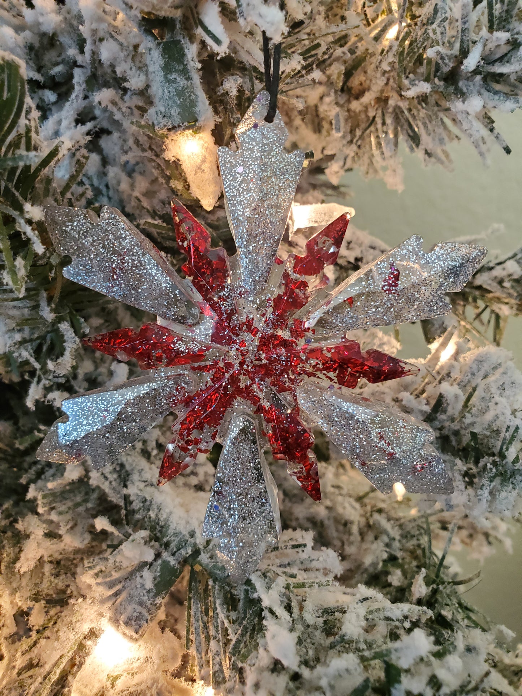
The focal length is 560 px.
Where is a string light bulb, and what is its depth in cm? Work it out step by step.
Location: (196, 162)
Edges: (182, 130), (214, 204)
Span in the image = √((214 - 182)² + (204 - 130)²) = 81 px
Real span ≈ 1.7 cm
Depth = focal length · real span / span in the image = 560 · 1.7 / 81 = 11.8 cm
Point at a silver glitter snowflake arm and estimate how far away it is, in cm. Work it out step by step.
Location: (258, 190)
Edges: (254, 294), (264, 92)
Span in the image = √((264 - 254)² + (294 - 92)²) = 202 px
Real span ≈ 4.0 cm
Depth = focal length · real span / span in the image = 560 · 4.0 / 202 = 11.1 cm
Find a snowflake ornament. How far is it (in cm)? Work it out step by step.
Location: (253, 346)
Edges: (48, 210), (452, 485)
Span in the image = √((452 - 48)² + (485 - 210)²) = 489 px
Real span ≈ 10.0 cm
Depth = focal length · real span / span in the image = 560 · 10.0 / 489 = 11.5 cm
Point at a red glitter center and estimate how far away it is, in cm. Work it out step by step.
Location: (251, 351)
Edges: (90, 345), (415, 367)
Span in the image = √((415 - 90)² + (367 - 345)²) = 326 px
Real span ≈ 6.7 cm
Depth = focal length · real span / span in the image = 560 · 6.7 / 326 = 11.5 cm
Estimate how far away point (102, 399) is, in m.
0.114
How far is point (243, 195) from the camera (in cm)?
11.1
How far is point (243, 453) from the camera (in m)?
0.116
